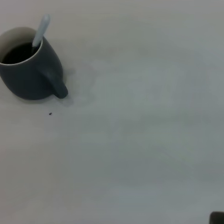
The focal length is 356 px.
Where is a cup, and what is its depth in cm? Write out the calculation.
Pixel: (28, 77)
Endpoints: (3, 80), (56, 54)
Apparent size = √((56 - 3)² + (80 - 54)²) = 59 px
True size ≈ 9.3 cm
Distance from the camera = focal length · true size / apparent size = 356 · 9.3 / 59 = 56.1 cm
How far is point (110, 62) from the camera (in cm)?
63.2
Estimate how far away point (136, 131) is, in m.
0.560
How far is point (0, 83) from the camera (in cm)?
62.5
